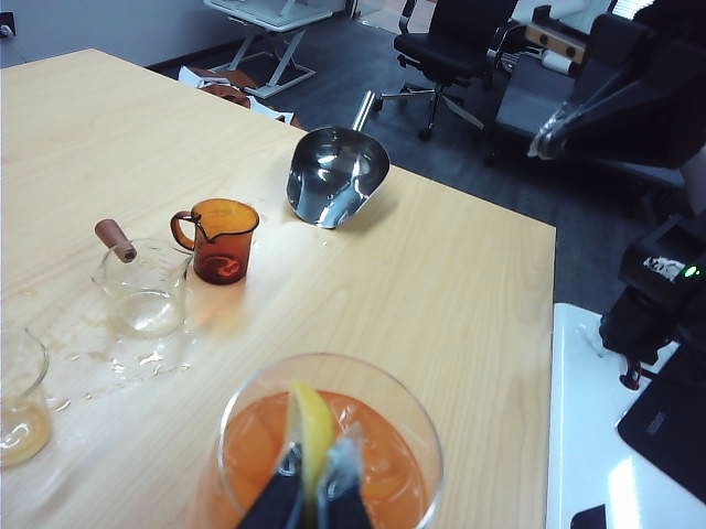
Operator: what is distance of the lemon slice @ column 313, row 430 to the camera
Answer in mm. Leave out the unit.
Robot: 100
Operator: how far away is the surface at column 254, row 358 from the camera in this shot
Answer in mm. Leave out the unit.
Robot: 410
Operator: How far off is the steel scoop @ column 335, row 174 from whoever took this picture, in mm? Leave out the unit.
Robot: 656
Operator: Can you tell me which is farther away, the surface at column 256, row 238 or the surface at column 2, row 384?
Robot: surface at column 256, row 238
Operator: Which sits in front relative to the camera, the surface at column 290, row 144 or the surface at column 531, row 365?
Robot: surface at column 531, row 365
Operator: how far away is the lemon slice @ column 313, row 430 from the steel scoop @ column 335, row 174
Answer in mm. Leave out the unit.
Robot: 577
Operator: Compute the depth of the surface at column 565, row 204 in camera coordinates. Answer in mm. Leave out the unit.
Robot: 2585
